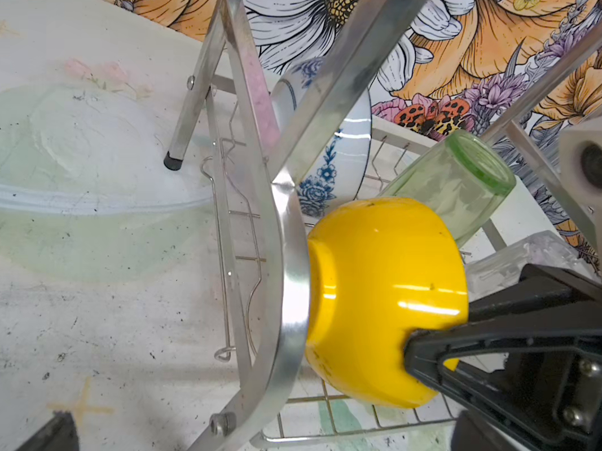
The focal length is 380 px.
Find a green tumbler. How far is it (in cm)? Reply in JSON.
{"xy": [455, 188], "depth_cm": 28.4}
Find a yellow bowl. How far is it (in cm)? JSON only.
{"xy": [378, 292], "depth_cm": 17.3}
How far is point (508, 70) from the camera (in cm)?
64.2
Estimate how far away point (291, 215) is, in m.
0.14
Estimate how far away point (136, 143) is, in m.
0.34
